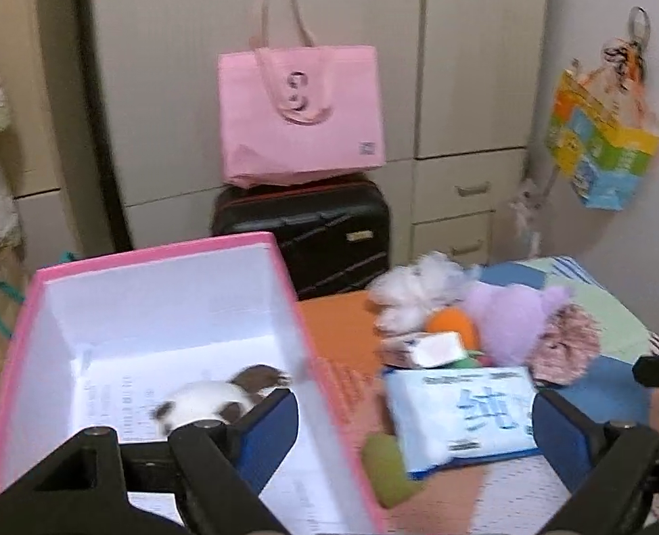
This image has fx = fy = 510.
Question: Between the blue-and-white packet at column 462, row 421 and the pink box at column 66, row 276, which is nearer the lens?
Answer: blue-and-white packet

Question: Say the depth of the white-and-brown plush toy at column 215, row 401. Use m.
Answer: 0.315

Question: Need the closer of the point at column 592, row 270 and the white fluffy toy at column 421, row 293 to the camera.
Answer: white fluffy toy at column 421, row 293

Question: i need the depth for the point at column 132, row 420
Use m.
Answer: 0.386

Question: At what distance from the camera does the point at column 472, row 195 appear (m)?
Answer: 1.350

